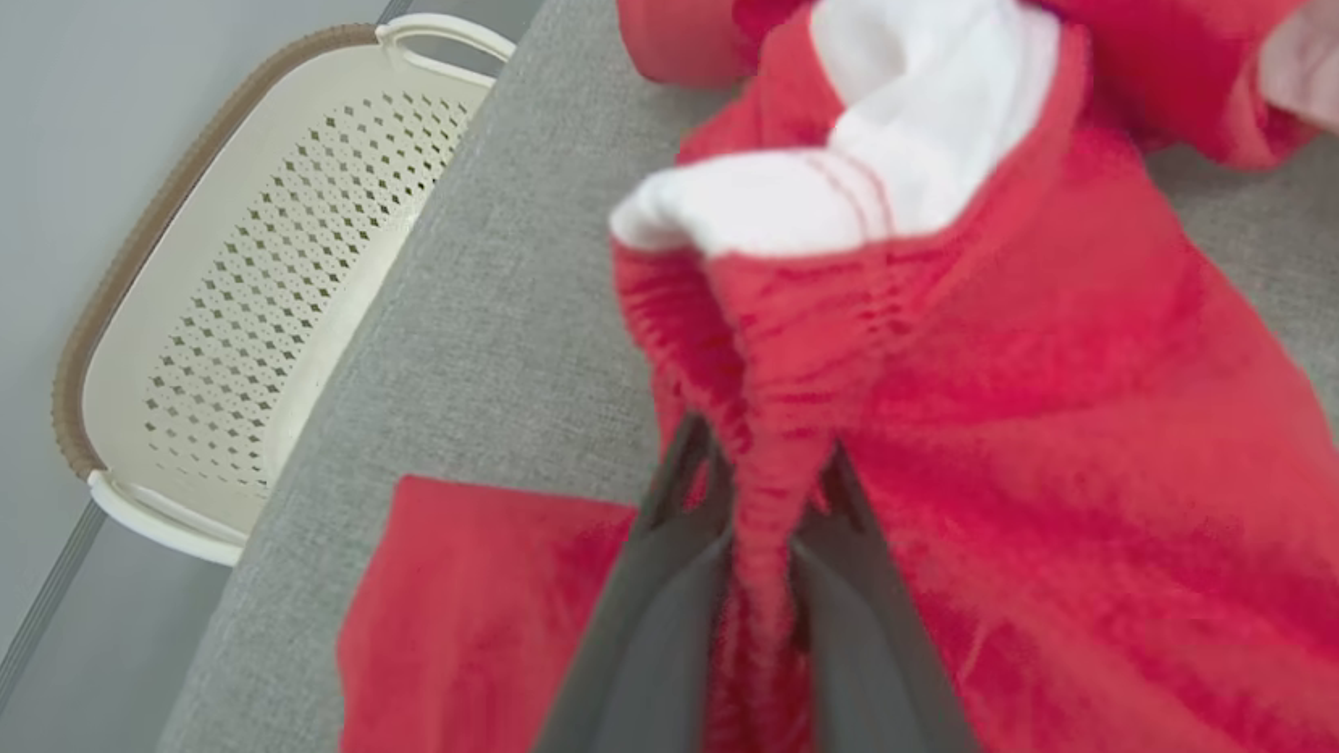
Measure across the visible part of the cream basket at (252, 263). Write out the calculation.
Real size: about 31.2 cm
Edges: (114, 518), (381, 26)
Size in pixels = sqrt((381 - 114)^2 + (518 - 26)^2) = 560 px
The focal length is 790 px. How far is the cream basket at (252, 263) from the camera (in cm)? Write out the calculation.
Distance from the camera = focal length * real size / size in pixels = 790 * 31.2 / 560 = 44.0 cm
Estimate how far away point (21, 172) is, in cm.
36.3
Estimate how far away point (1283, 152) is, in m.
0.16
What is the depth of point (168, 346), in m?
0.45
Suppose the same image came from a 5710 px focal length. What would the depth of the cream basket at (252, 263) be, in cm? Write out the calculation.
Distance from the camera = focal length * real size / size in pixels = 5710 * 31.2 / 560 = 318.1 cm
